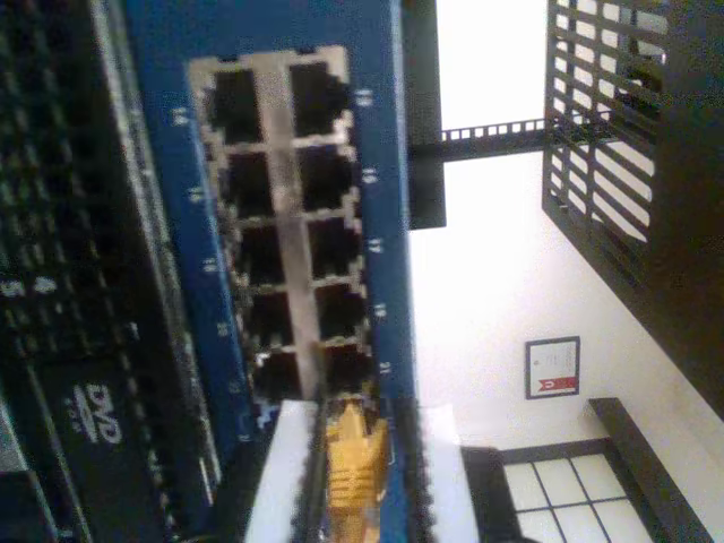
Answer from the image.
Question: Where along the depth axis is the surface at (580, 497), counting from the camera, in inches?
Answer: 121.3 in

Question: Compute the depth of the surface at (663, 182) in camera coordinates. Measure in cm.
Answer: 35.2 cm

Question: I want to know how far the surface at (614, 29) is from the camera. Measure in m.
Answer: 0.391 m

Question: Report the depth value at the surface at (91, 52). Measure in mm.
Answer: 102 mm

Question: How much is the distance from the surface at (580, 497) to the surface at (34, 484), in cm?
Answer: 326.4 cm

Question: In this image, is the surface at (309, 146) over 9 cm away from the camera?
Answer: Yes

